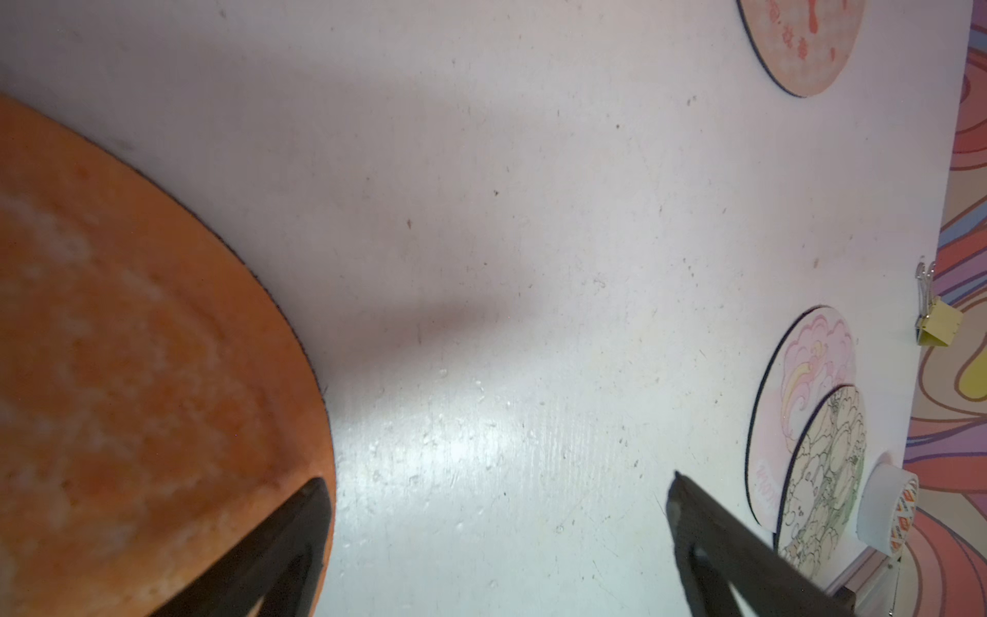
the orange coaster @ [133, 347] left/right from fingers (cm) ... left by 9
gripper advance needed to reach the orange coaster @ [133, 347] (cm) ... 1
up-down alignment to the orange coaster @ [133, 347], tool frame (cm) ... up by 4
